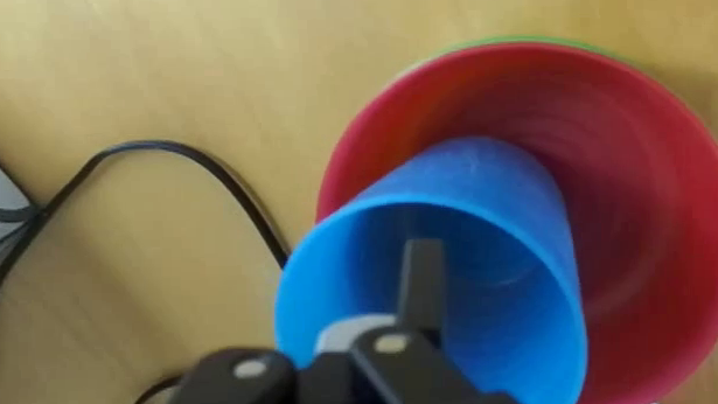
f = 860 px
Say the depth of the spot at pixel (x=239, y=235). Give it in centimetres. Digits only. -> 32.2
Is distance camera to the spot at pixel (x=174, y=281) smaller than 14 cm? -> no
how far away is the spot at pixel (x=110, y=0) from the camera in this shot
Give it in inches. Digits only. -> 12.0
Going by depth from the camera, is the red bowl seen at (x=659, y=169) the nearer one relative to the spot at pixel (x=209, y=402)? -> no
